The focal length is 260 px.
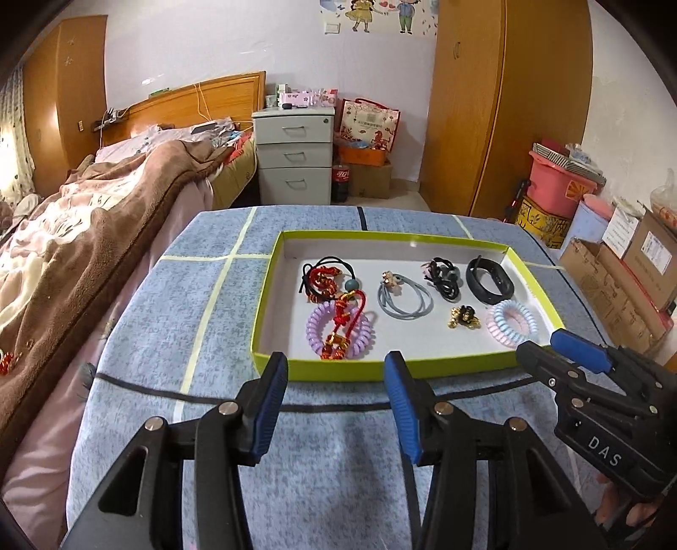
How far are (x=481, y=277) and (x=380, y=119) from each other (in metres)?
1.41

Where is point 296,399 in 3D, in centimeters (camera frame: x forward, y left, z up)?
(16.7, 2.6, -7.4)

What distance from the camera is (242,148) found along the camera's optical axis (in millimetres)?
1079

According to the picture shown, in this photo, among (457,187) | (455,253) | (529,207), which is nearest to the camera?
(455,253)

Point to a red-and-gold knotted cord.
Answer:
(345,326)

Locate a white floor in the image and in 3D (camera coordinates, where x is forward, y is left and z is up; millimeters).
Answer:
(271, 334), at (200, 50, -34)

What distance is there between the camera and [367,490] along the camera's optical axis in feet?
0.40

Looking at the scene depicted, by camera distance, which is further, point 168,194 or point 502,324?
point 168,194

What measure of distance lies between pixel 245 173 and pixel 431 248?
107.7 centimetres

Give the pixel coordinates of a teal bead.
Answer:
[351, 285]

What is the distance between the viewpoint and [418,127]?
141.0 centimetres

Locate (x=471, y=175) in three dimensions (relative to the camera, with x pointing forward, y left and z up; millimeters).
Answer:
(923, -589, 497)

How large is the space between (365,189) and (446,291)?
1445 mm

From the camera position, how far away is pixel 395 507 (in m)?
0.11

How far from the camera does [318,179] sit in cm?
126.3

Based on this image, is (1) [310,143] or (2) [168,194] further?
(1) [310,143]

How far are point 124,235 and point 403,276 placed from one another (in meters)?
0.59

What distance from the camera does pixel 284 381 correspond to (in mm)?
110

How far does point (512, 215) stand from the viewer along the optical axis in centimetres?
92.4

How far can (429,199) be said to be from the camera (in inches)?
58.75
